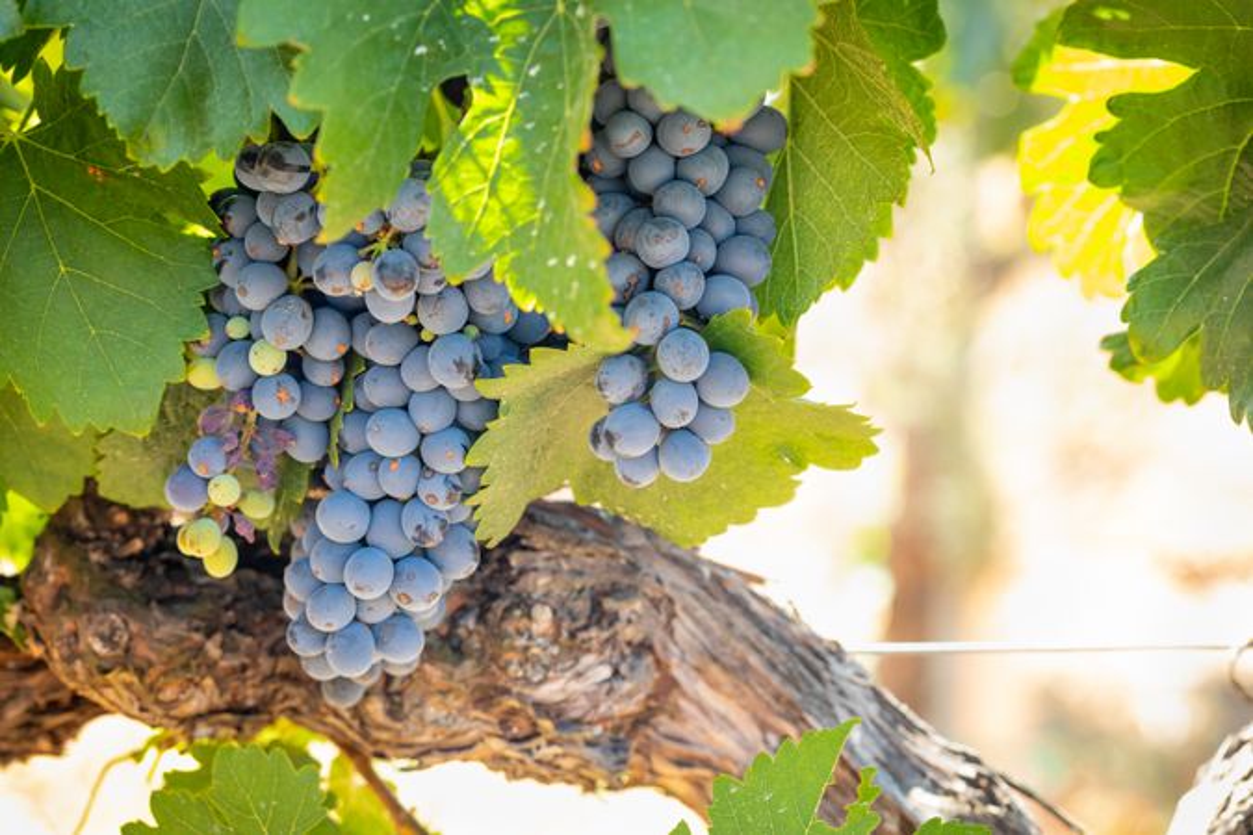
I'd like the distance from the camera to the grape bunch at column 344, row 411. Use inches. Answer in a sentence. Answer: The depth at the grape bunch at column 344, row 411 is 24.3 inches.
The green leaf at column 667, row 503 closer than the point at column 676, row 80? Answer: no
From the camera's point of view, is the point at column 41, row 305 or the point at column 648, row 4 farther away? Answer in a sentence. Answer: For the point at column 648, row 4 versus the point at column 41, row 305, the deeper object is the point at column 41, row 305.
